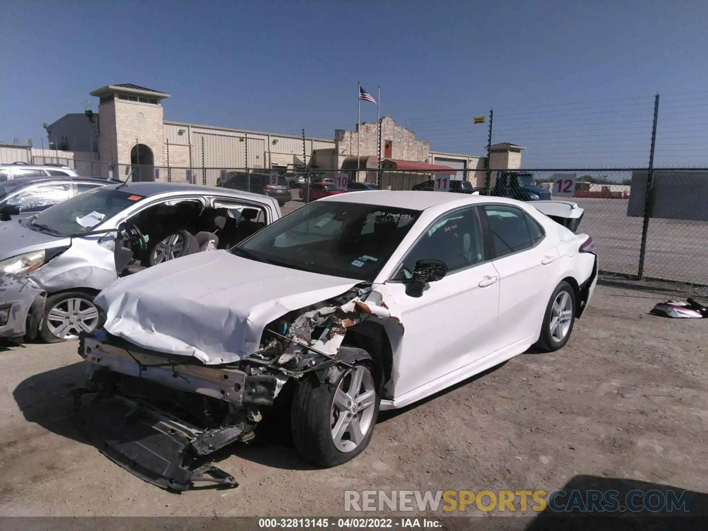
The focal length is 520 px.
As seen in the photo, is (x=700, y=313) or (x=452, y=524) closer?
(x=452, y=524)

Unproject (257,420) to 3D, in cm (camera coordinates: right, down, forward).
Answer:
(-56, 90, 306)

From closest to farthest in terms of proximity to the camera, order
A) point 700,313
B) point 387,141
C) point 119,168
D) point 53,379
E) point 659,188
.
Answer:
point 53,379 < point 700,313 < point 659,188 < point 119,168 < point 387,141

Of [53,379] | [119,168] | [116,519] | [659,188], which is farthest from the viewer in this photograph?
[119,168]

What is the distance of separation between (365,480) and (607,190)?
12.3 metres

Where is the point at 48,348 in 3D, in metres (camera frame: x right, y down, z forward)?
(-2.98, 0.81, 5.12)

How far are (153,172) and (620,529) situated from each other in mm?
25192

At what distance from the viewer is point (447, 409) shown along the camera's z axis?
4180mm

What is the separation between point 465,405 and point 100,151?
44.8 metres

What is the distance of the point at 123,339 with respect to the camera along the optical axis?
327 centimetres

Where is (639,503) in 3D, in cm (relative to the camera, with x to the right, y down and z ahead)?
(166, 139, 305)

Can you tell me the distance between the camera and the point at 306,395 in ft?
10.1

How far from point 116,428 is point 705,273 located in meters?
11.2

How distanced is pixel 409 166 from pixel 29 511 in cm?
4525

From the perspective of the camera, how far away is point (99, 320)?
17.7ft

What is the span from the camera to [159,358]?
10.1 ft

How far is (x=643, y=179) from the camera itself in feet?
29.0

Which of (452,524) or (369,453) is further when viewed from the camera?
(369,453)

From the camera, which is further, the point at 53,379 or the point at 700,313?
the point at 700,313

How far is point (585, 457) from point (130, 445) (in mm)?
2939

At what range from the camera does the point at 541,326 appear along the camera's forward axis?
506 cm

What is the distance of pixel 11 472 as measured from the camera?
10.3 feet

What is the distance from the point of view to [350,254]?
3912 millimetres
